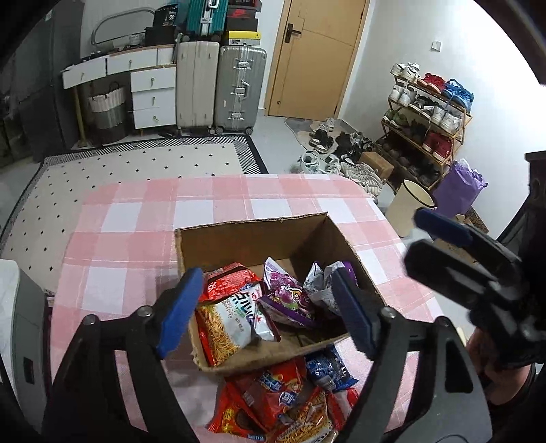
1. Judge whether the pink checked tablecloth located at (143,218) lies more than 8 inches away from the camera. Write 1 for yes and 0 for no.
1
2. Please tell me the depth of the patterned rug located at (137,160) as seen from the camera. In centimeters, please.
156.3 centimeters
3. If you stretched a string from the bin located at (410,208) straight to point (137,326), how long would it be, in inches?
65.5 inches
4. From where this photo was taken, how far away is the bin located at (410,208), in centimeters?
130.6 centimeters
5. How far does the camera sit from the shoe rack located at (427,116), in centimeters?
137.3 centimeters
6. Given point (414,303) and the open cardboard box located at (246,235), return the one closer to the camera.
The open cardboard box located at (246,235)
